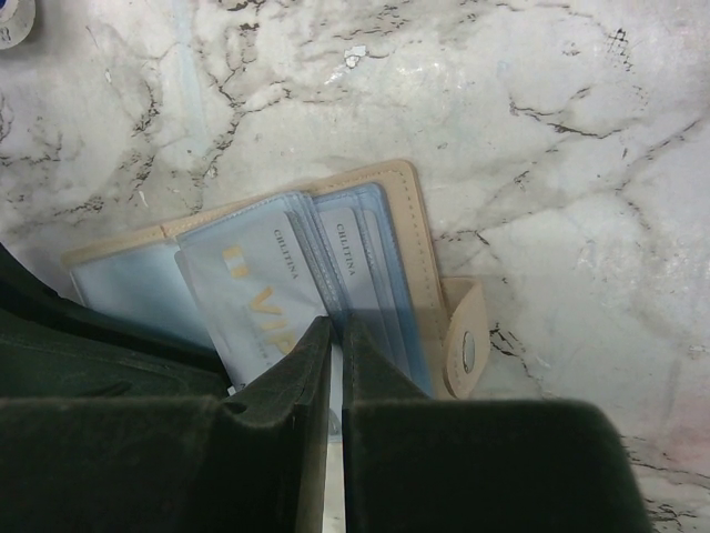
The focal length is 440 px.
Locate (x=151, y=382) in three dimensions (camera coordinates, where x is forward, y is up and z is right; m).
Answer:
(0.160, -0.042, -0.076)

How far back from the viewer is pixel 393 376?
90 mm

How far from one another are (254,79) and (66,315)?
115mm

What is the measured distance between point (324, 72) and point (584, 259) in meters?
0.099

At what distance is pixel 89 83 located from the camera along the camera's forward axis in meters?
0.167

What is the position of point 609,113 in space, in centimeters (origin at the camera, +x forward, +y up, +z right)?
(11.7, 4.2, 6.8)

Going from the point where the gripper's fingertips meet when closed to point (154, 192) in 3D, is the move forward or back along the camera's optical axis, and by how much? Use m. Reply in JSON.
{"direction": "forward", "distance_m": 0.024}

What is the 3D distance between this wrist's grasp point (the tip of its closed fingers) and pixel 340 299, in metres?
0.009

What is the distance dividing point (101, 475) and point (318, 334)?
0.297ft

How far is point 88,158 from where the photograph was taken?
0.179m

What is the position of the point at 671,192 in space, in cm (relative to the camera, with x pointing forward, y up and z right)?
(11.8, 2.1, 8.6)

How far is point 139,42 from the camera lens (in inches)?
6.12

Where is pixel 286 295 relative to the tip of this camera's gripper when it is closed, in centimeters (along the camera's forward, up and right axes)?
(0.5, 1.0, -1.9)

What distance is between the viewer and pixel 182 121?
0.159 m

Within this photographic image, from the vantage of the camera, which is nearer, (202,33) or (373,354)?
(373,354)

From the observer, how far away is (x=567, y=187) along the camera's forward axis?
0.125m

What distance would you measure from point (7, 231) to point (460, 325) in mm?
222

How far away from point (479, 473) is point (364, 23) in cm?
13.3

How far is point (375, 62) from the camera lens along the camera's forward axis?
132 mm

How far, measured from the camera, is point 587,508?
29mm

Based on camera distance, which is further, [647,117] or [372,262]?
[372,262]

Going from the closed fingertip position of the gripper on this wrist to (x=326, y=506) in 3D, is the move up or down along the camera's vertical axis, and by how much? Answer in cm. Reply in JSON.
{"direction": "down", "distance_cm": 8.8}

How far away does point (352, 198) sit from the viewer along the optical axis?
14.4 cm

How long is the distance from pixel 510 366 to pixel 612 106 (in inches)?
3.35

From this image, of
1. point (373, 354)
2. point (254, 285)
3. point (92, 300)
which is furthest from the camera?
point (92, 300)

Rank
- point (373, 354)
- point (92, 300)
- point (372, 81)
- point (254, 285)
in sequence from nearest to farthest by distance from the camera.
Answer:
1. point (373, 354)
2. point (372, 81)
3. point (254, 285)
4. point (92, 300)

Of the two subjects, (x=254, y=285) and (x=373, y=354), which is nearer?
(x=373, y=354)
